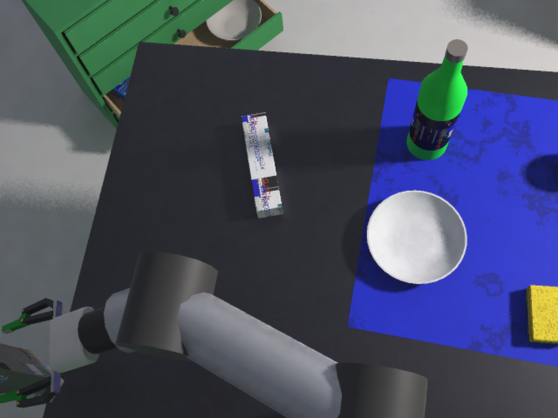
### i need the depth for the surface at (44,185)
No need to be exact.
2125 mm

### depth check: the surface at (419,412) vs the box at (261,165), which is farther
The box at (261,165)

### If I'm looking through this camera, how far away is the surface at (510,416)? No need to be exact.
1010 mm

### How far is the bowl at (417,237) from where the picture was taken? No need to be exact.
1126 mm

